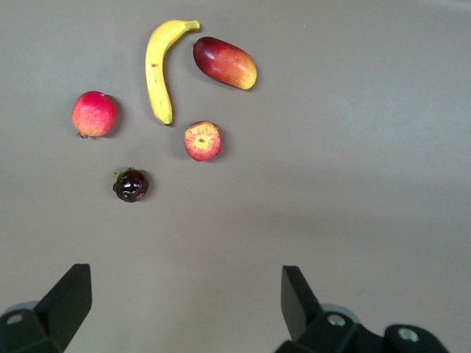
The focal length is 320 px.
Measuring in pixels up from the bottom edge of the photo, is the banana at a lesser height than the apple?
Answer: no
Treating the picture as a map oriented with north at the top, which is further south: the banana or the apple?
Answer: the apple
